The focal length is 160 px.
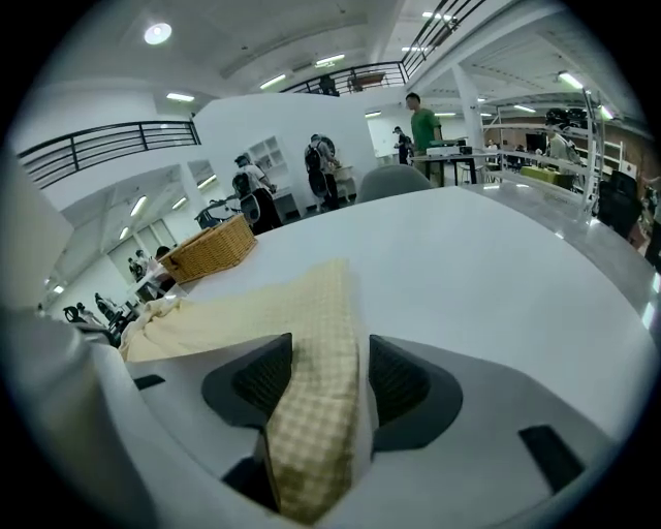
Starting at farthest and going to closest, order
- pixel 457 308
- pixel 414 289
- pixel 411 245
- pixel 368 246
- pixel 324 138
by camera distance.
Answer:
1. pixel 324 138
2. pixel 368 246
3. pixel 411 245
4. pixel 414 289
5. pixel 457 308

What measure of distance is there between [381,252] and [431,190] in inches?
12.37

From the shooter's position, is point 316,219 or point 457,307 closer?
point 457,307

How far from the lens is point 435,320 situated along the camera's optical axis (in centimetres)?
11.1

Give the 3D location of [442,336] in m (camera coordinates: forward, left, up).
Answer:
(0.099, -0.088, -0.059)

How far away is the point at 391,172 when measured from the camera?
0.587m

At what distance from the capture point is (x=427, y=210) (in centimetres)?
27.7

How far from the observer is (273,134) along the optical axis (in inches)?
107.33

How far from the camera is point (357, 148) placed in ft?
9.521

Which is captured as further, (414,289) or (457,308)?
(414,289)

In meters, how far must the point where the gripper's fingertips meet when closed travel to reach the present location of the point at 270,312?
0.092

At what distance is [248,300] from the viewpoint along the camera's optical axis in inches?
7.97

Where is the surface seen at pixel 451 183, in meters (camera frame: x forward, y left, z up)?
(2.773, -2.757, 1.748)

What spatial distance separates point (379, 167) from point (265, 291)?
0.677m

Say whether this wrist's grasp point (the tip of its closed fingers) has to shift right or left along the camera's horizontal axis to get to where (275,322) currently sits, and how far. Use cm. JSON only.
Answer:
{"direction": "left", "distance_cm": 5.2}

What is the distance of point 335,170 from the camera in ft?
9.461

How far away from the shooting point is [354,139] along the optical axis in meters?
2.814

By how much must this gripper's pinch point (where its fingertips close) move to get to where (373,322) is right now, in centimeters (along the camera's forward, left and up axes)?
(2.3, -4.5, -0.2)

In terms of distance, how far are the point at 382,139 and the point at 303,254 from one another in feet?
20.370

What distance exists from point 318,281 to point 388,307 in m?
0.089

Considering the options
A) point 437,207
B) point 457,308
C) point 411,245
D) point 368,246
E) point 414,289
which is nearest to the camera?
point 457,308

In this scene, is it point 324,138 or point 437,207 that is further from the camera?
point 324,138

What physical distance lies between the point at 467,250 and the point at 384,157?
609.4cm

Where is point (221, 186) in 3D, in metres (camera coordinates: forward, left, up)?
(3.412, 2.878, 1.969)

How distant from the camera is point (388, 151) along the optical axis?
464.6 cm

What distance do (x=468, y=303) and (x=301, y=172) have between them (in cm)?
375.2
